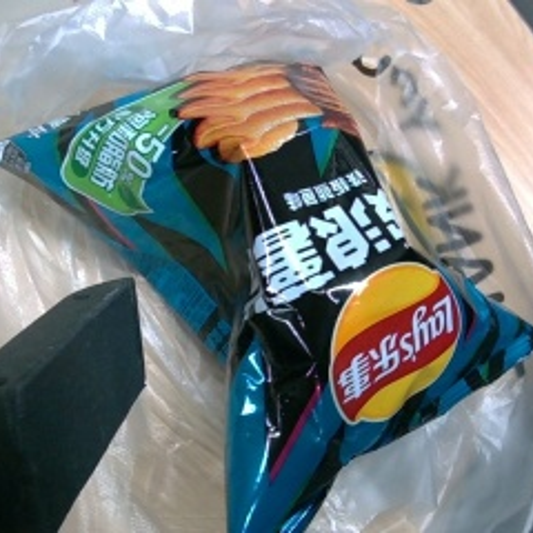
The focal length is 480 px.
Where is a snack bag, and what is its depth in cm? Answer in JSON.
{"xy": [212, 169], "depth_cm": 16.5}
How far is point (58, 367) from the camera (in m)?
0.07
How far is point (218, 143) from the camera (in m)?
0.16
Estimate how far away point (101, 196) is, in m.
0.18
